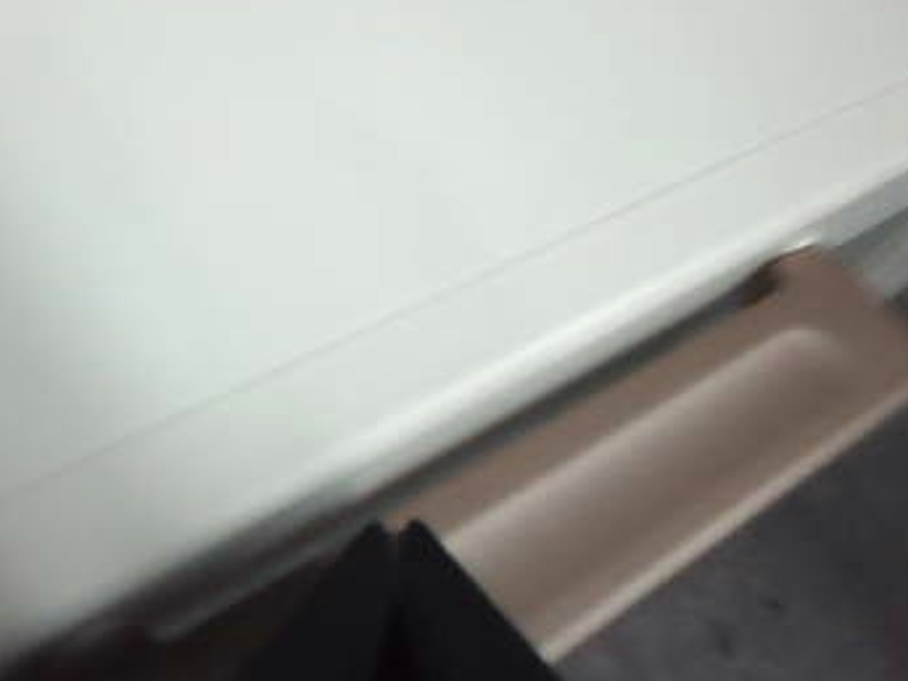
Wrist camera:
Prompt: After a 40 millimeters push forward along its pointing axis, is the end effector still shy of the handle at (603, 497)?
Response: No.

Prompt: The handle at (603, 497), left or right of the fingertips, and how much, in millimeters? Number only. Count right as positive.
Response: +24

